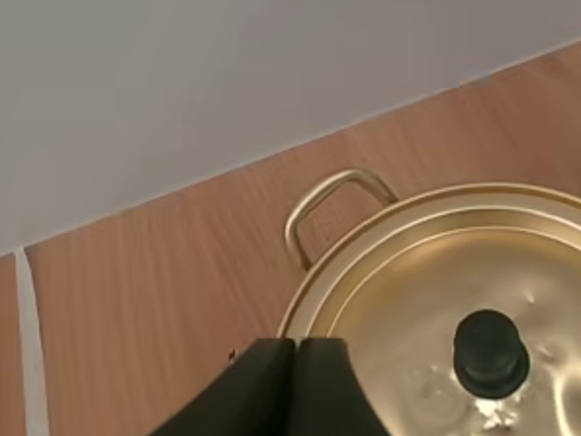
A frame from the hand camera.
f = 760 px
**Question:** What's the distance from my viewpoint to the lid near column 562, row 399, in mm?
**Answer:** approx. 267 mm

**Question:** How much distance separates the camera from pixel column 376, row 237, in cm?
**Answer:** approx. 32.2 cm

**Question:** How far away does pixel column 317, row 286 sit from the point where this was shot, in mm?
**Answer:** approx. 317 mm

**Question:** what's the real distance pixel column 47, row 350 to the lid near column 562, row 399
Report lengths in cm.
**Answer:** approx. 28.0 cm

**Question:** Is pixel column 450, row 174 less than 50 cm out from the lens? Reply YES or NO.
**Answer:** YES

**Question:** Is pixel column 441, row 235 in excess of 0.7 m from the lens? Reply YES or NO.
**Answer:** NO

